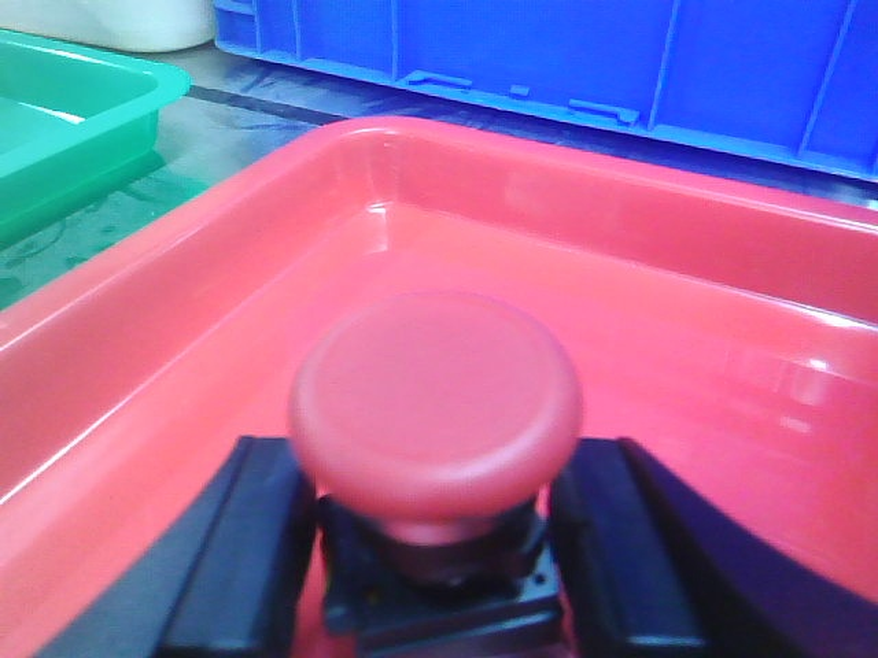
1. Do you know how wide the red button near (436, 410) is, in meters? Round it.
Around 0.04m.
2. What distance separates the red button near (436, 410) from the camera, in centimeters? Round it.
Around 9cm.
